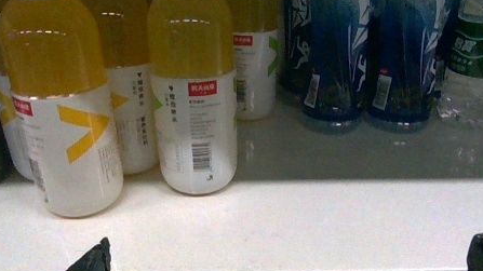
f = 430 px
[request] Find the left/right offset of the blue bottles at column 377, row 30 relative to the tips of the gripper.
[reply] 11.9 cm to the right
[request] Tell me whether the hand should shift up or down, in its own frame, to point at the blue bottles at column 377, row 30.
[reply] down
